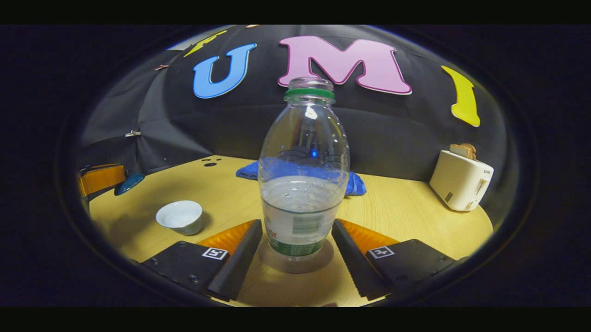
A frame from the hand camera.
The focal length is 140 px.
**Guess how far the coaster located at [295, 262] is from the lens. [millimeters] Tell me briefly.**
Approximately 136mm.

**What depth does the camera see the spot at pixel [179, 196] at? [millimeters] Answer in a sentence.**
It's 259mm away.

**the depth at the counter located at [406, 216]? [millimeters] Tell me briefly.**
Approximately 209mm.

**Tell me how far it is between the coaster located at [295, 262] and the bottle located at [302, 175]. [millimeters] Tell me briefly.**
Around 126mm.

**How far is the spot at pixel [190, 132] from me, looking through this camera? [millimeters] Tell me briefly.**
Depth: 453mm.

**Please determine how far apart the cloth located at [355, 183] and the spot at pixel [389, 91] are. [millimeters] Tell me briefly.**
Roughly 326mm in a straight line.

